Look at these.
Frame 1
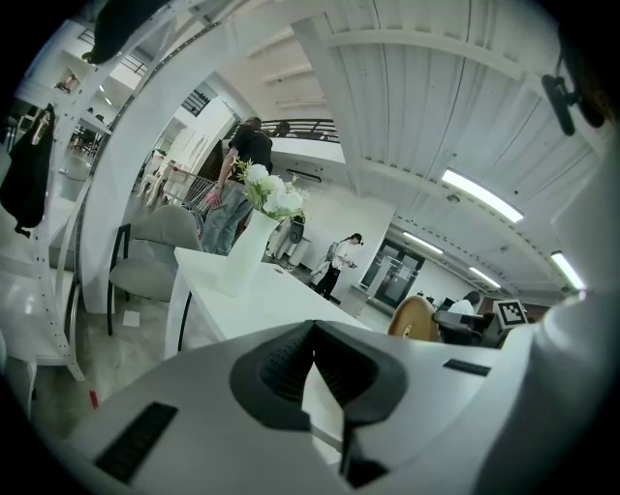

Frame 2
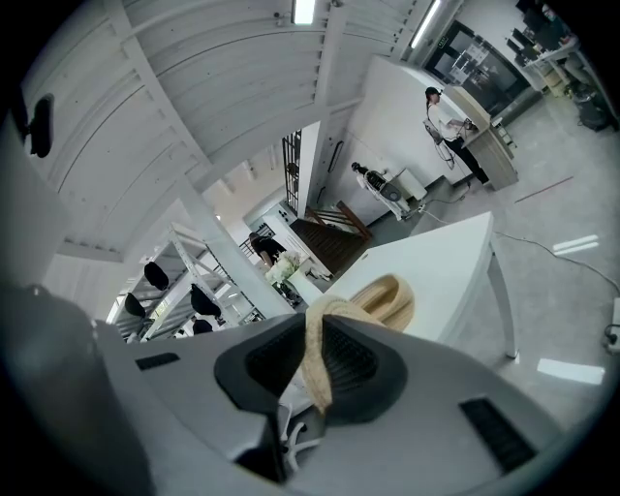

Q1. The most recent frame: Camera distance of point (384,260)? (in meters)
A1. 0.63

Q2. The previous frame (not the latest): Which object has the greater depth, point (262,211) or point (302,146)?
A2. point (302,146)

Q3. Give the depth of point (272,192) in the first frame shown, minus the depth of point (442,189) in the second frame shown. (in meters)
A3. -1.79

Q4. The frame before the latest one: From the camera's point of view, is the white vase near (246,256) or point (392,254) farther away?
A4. point (392,254)

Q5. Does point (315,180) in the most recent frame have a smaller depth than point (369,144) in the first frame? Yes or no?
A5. no

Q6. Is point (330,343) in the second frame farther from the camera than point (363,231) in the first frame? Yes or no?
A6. no

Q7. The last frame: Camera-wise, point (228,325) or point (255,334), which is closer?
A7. point (255,334)

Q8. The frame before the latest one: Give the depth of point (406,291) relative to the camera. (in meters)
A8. 4.45

